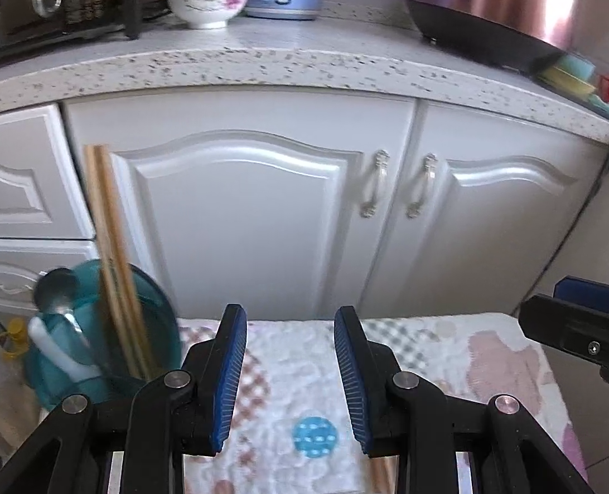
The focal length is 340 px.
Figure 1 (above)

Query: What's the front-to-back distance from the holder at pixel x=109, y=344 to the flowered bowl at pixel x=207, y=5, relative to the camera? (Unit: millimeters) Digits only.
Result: 128
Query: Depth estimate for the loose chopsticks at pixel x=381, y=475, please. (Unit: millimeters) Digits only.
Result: 251
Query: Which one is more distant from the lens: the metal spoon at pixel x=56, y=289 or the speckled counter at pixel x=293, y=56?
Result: speckled counter
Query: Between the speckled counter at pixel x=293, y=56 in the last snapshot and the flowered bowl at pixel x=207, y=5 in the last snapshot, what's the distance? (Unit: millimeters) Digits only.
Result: 183
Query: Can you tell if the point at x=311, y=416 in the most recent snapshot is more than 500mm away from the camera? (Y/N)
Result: N
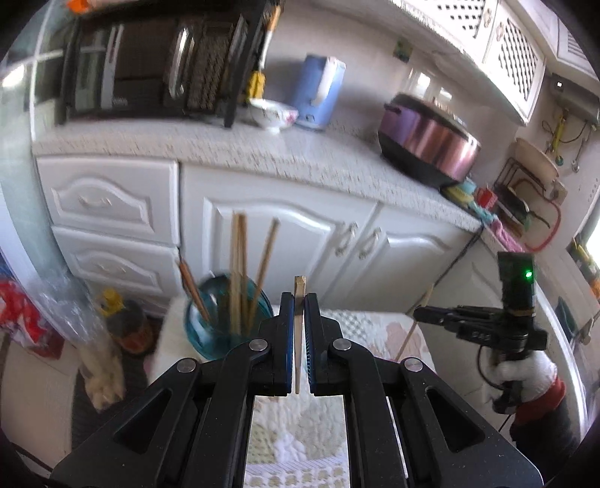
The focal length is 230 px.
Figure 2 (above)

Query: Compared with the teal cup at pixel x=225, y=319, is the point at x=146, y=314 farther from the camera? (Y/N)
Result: Y
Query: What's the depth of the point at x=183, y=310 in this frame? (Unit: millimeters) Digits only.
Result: 388
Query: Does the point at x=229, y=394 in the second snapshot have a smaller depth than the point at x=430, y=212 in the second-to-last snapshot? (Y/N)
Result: Y
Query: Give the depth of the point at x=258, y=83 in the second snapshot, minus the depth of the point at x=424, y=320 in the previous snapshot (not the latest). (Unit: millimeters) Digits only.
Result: 139
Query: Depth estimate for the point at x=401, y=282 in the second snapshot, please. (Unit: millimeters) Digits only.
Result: 734
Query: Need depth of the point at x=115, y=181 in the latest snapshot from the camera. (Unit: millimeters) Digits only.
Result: 362
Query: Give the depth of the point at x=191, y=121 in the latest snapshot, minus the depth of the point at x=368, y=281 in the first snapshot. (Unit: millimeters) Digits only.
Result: -163
